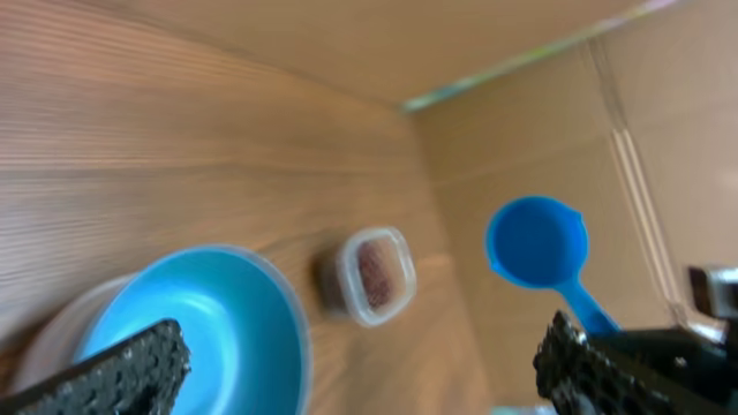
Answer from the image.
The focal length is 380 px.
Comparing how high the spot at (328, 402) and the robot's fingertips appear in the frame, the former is lower.
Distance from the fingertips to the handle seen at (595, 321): 13 inches.
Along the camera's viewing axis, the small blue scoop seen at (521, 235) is 14 inches out.
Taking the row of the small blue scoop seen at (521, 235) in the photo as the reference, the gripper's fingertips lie below it.
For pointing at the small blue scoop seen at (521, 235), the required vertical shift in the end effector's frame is down.
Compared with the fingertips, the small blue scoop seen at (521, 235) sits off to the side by 6 inches to the right.
